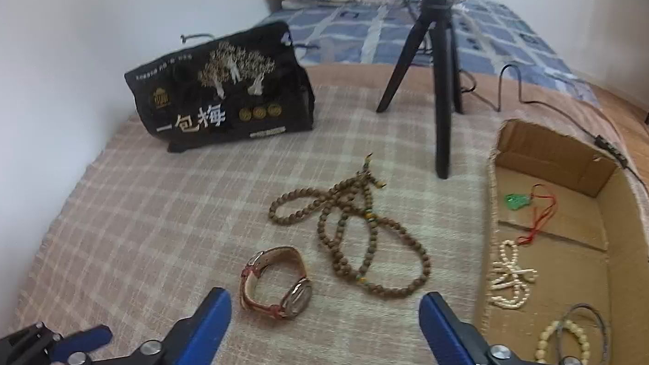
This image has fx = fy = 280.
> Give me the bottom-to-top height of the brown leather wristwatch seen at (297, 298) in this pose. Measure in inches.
0.8 inches
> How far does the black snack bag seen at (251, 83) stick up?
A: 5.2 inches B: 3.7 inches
A
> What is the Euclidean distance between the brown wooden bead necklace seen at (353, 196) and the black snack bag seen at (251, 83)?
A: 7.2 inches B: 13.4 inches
A
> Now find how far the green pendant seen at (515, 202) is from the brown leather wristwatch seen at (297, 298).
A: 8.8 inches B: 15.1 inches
A
